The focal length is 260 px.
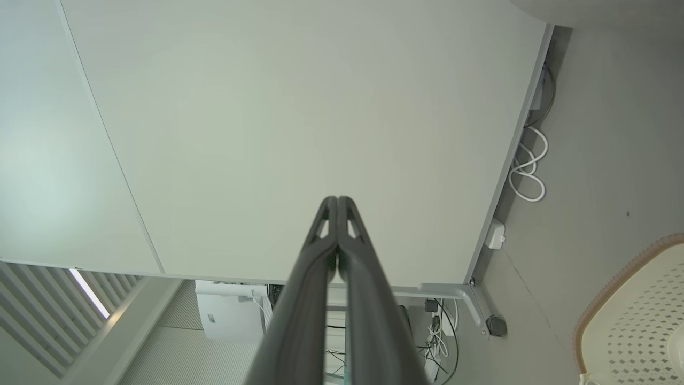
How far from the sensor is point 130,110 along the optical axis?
0.695m

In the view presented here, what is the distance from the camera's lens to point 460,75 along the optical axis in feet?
2.059

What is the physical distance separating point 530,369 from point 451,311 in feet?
1.976

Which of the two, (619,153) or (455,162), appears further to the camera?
(455,162)

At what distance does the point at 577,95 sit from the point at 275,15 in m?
0.715

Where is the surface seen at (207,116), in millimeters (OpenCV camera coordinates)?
(-356, -199, 701)

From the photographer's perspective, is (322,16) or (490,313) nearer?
(322,16)

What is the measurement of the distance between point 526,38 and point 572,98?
0.179 metres

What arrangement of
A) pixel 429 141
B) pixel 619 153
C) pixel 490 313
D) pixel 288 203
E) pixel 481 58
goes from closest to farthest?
pixel 619 153
pixel 481 58
pixel 429 141
pixel 288 203
pixel 490 313

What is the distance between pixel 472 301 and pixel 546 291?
1.016 ft

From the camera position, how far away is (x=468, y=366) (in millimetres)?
1081

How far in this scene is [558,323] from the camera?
0.617 m

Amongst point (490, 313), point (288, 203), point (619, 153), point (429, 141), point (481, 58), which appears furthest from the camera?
point (490, 313)

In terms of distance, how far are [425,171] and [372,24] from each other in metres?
0.406

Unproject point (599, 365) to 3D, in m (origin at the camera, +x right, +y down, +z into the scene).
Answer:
(0.401, 0.269, 0.371)

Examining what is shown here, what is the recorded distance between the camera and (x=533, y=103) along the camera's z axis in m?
0.681

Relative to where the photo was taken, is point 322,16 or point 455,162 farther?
point 455,162

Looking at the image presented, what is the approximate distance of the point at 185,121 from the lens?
2.325 ft

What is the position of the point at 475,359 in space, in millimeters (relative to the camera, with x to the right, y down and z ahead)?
(549, 682, 1028)

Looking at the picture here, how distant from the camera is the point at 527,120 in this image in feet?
2.423

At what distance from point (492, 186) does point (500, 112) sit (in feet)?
0.732

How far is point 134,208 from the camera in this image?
0.864 meters

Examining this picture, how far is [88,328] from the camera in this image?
2381 mm
